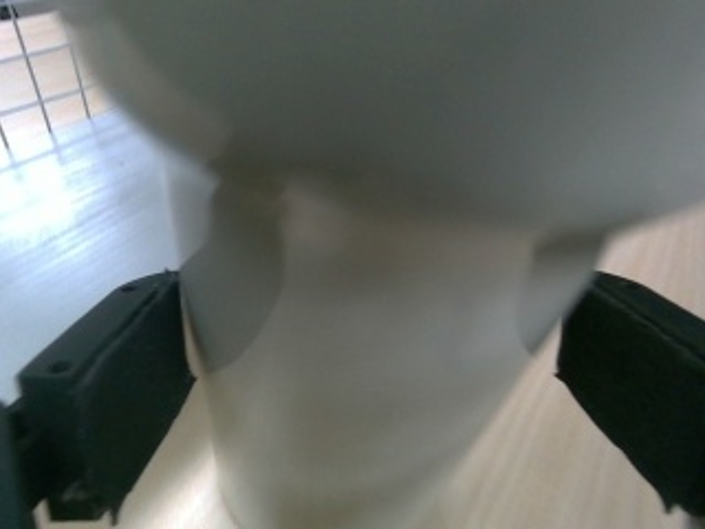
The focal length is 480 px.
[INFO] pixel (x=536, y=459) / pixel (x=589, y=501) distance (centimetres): 2.2
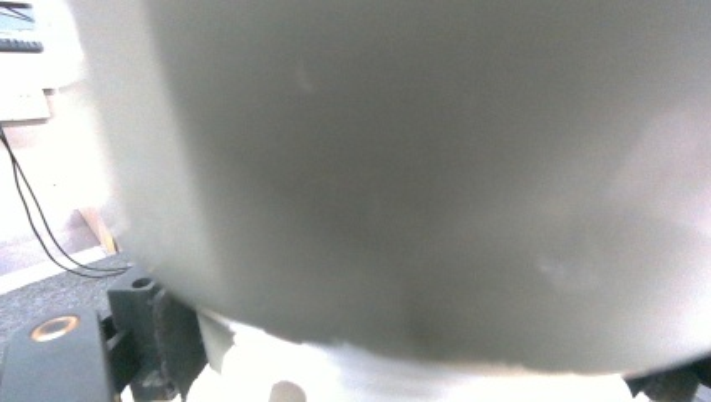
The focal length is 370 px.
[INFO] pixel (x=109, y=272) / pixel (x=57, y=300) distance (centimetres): 17.9
